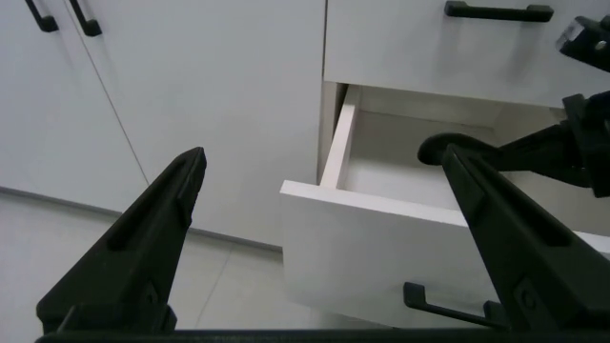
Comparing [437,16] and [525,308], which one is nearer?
[525,308]

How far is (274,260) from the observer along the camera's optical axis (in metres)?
0.771

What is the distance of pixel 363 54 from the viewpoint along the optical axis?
403 millimetres

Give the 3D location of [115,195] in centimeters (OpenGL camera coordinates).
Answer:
(-44.4, -4.5, -74.2)

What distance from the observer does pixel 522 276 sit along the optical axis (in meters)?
0.084

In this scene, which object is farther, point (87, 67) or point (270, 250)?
point (270, 250)

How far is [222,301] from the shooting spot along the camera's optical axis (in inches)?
28.01

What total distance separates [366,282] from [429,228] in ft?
0.381

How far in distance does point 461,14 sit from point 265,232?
0.527 m

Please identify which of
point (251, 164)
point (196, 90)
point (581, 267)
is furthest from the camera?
point (251, 164)

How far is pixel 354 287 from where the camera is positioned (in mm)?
356

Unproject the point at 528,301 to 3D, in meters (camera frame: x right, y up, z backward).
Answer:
(0.059, -0.033, -0.081)

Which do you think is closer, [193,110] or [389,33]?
[389,33]

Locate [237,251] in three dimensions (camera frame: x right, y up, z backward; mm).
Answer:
(-164, -188, -791)

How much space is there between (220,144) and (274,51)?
0.666ft

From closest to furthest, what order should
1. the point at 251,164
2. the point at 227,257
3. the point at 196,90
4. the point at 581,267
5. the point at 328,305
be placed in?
the point at 581,267, the point at 328,305, the point at 196,90, the point at 251,164, the point at 227,257

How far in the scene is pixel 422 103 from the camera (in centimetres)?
63.7

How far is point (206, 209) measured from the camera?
68.9 cm

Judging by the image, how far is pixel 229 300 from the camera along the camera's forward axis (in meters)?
0.711

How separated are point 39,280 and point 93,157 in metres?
0.384

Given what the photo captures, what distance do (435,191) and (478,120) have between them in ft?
0.749

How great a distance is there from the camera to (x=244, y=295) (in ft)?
2.349

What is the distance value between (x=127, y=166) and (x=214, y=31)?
0.384 m
